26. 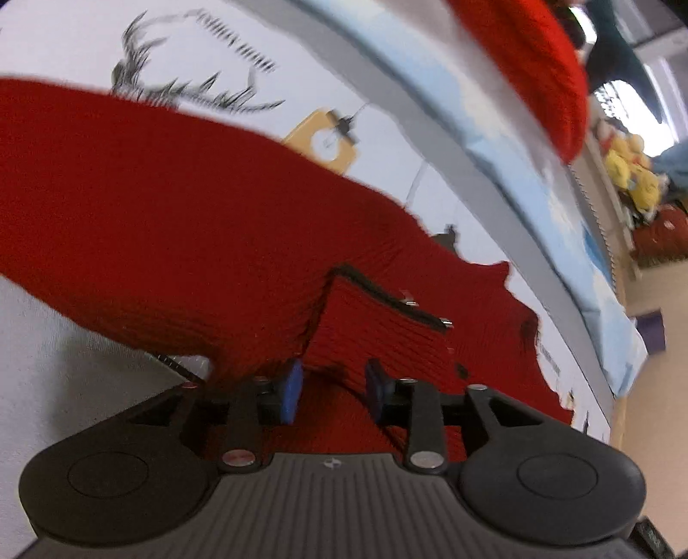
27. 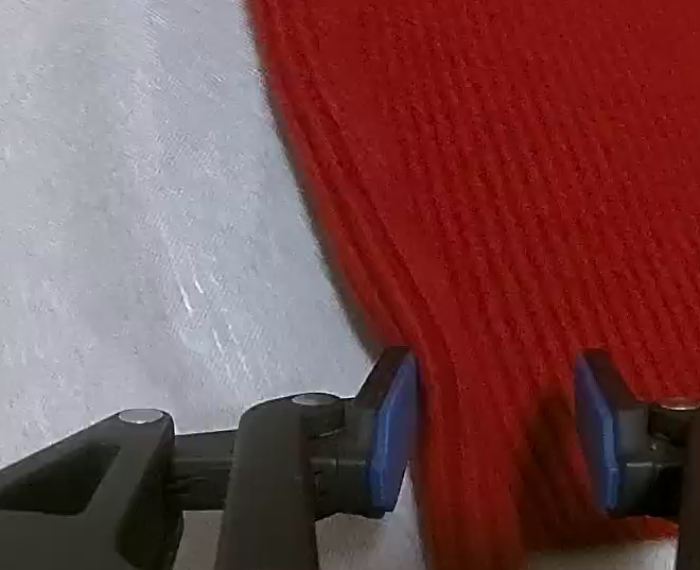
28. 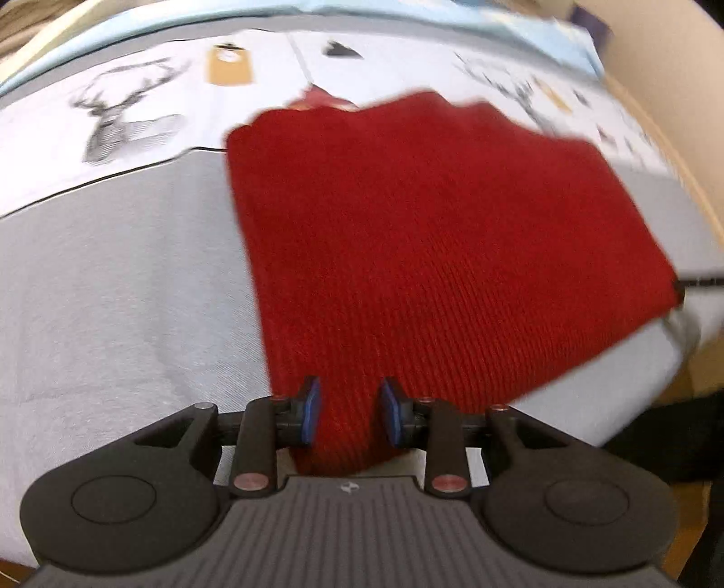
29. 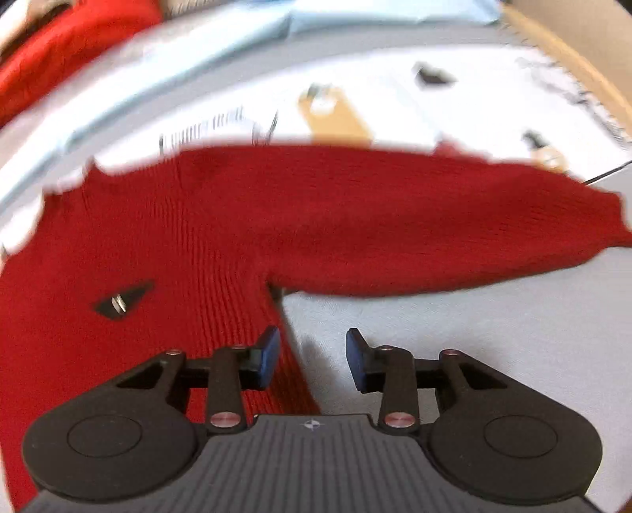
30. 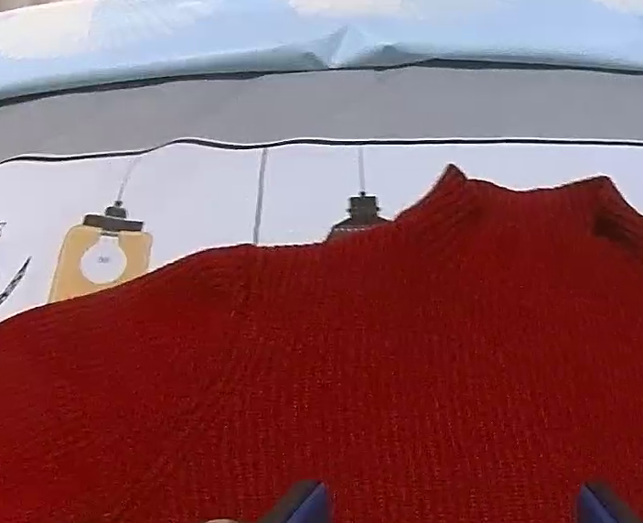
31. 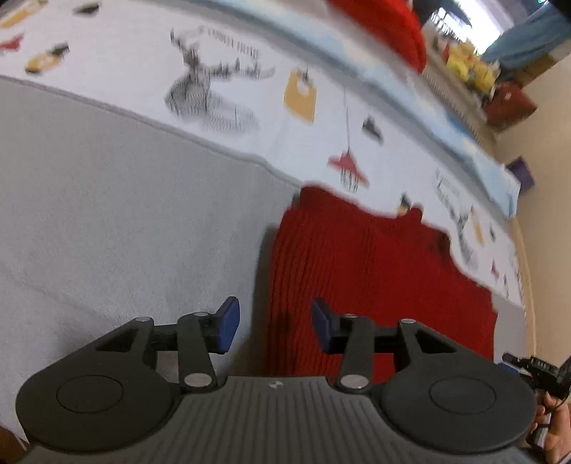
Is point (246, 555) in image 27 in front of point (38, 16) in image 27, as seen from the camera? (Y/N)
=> Y.
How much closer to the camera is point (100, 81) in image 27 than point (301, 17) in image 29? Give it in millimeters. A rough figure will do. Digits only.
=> 137
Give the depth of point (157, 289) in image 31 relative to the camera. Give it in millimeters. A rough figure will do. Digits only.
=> 187
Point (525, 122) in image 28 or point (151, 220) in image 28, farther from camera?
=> point (525, 122) in image 28
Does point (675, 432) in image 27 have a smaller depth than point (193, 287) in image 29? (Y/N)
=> Y.
